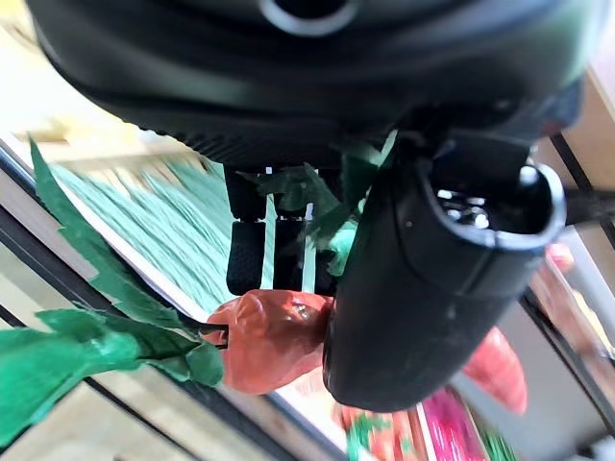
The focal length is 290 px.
Guess how far the spot at pixel (430, 189) is from the lens. about 5.0cm
Estimate how far from the lens the spot at pixel (547, 224) is. about 5.4cm
Give the depth of the spot at pixel (407, 393) relative to the camera. about 7.9cm
Is the camera closer to the spot at pixel (73, 312) than to the spot at pixel (356, 339)? True or false? false
Give the range difference of the spot at pixel (320, 207) relative to the spot at pixel (358, 277). about 4.5cm
The spot at pixel (356, 339) is how far from the spot at pixel (430, 189)? about 4.3cm
